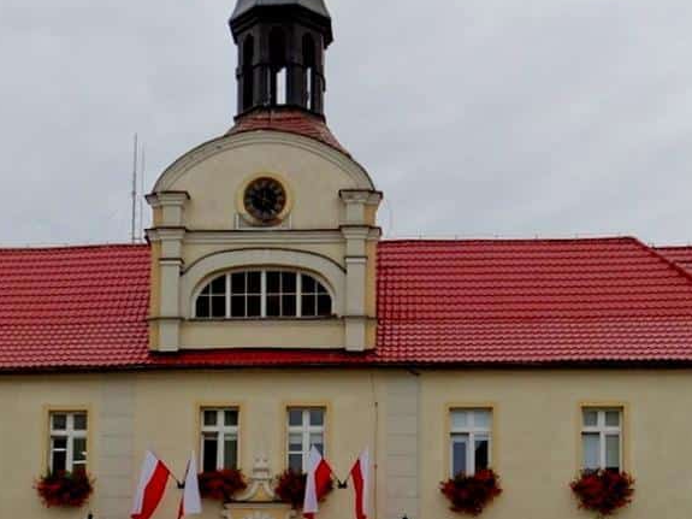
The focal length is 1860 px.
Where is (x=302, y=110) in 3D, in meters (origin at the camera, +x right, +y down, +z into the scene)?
(-0.98, -3.36, 41.97)

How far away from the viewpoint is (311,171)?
38.3m

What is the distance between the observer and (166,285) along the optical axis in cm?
3778

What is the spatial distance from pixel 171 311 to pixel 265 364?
89.5 inches

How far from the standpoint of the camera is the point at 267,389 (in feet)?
122

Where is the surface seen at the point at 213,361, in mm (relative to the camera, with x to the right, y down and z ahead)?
(-2655, 2051, 37184)

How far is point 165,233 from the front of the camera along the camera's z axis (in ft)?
124

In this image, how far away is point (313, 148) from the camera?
3839 cm

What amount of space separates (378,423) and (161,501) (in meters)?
4.56

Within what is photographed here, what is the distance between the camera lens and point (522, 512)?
36252mm

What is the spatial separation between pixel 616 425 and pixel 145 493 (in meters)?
9.36

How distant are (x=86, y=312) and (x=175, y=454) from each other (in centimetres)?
419

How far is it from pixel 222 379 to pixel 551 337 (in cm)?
669

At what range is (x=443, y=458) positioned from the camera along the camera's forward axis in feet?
120

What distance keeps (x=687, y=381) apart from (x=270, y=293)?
854 centimetres

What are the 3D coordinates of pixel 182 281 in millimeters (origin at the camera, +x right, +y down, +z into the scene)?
(-3343, 442, 37883)

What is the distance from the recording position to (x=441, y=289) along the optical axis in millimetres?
39357

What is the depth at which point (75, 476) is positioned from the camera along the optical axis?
36.8 meters
